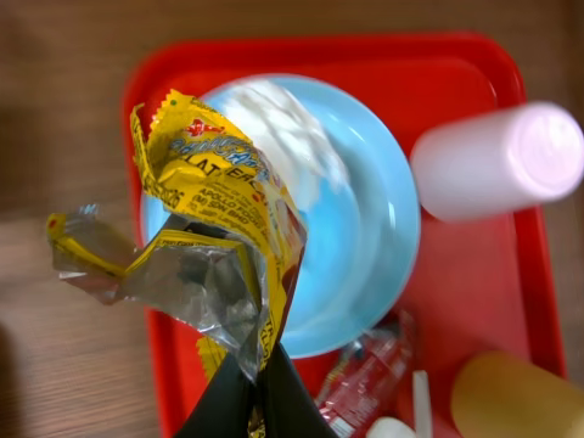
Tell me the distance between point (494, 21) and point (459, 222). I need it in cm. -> 17.0 centimetres
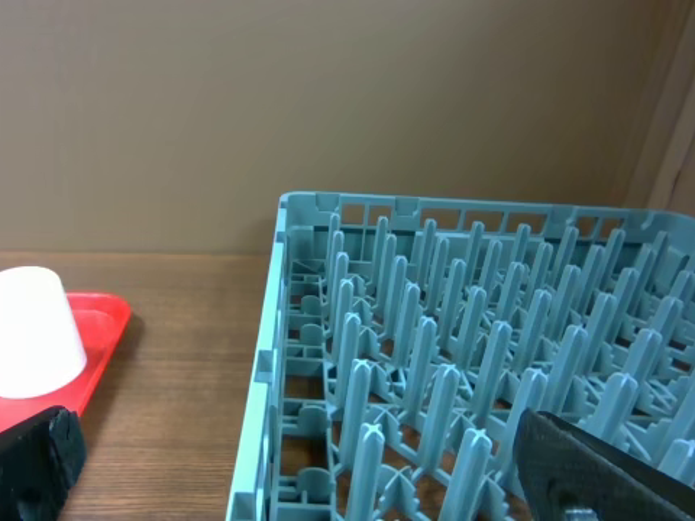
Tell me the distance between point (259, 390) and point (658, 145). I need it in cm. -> 64.4 centimetres
